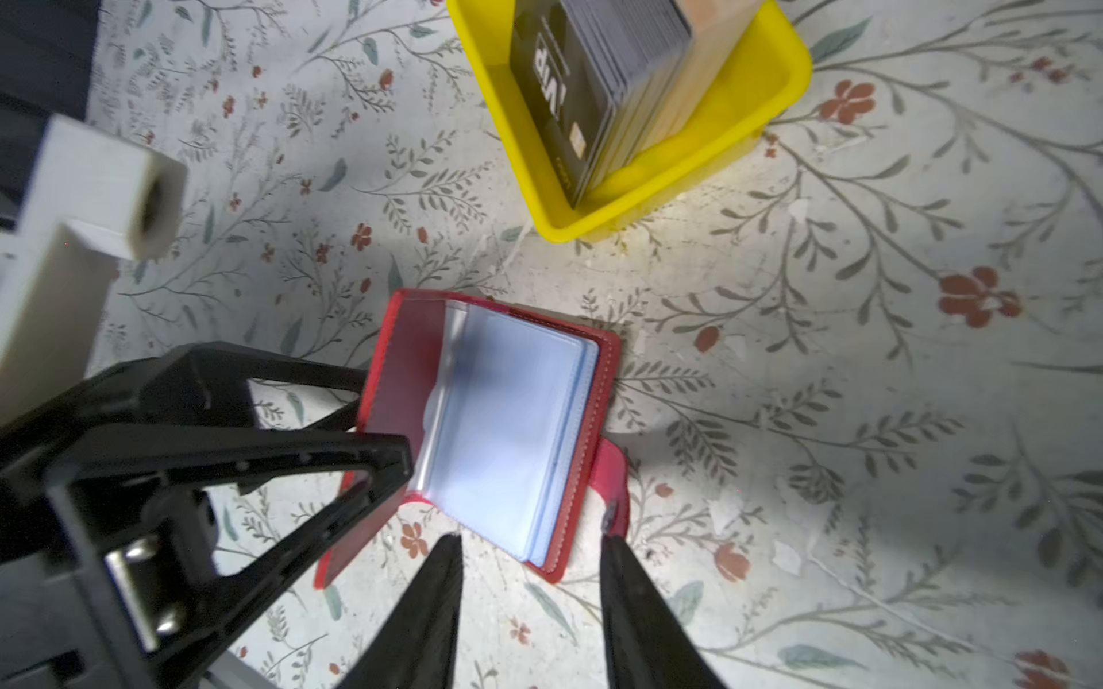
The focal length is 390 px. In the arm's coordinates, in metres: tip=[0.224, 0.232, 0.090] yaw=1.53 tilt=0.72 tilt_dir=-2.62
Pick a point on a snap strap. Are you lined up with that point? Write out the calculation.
Snap strap: at (615, 490)
Going straight down, the gripper lands at: (610, 493)
Error right in the picture ≈ 0.002 m
Error up in the picture ≈ 0.001 m
Picture right, in the arm's axes = (cos(yaw), sin(yaw)) = (cos(1.53), sin(1.53)) = (0.041, 0.999)
Picture up, in the arm's axes = (-sin(yaw), cos(yaw)) = (-0.999, 0.041)
Move = error right · picture right + error up · picture up = 0.002 · (0.041, 0.999) + 0.001 · (-0.999, 0.041) = (-0.001, 0.002) m
Target = tip + move = (0.224, 0.232) + (-0.001, 0.002) = (0.223, 0.234) m
Length of the move = √((-0.001)² + 0.002²) = 0.002 m
Lined up (within 0.02 m)? 0.002 < 0.02, so yes
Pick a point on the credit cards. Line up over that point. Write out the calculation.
Credit cards: at (597, 78)
Going straight down, the gripper lands at: (610, 493)
Error right in the picture ≈ 0.008 m, after correcting for the viewing angle (in raw pixels, the point is left of the landing spot)
Error up in the picture ≈ 0.136 m
Picture right, in the arm's axes = (cos(yaw), sin(yaw)) = (cos(1.53), sin(1.53)) = (0.041, 0.999)
Picture up, in the arm's axes = (-sin(yaw), cos(yaw)) = (-0.999, 0.041)
Move = error right · picture right + error up · picture up = 0.008 · (0.041, 0.999) + 0.136 · (-0.999, 0.041) = (-0.136, 0.014) m
Target = tip + move = (0.224, 0.232) + (-0.136, 0.014) = (0.088, 0.246) m
Length of the move = √((-0.136)² + 0.014²) = 0.137 m
Lined up before moving (within 0.02 m)? 0.137 ≥ 0.02, so no
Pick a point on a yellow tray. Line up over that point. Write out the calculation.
Yellow tray: at (685, 174)
Going straight down, the gripper lands at: (610, 493)
Error right in the picture ≈ 0.035 m
Error up in the picture ≈ 0.105 m
Picture right, in the arm's axes = (cos(yaw), sin(yaw)) = (cos(1.53), sin(1.53)) = (0.041, 0.999)
Picture up, in the arm's axes = (-sin(yaw), cos(yaw)) = (-0.999, 0.041)
Move = error right · picture right + error up · picture up = 0.035 · (0.041, 0.999) + 0.105 · (-0.999, 0.041) = (-0.103, 0.039) m
Target = tip + move = (0.224, 0.232) + (-0.103, 0.039) = (0.121, 0.271) m
Length of the move = √((-0.103)² + 0.039²) = 0.110 m
Lined up before moving (within 0.02 m)? 0.110 ≥ 0.02, so no
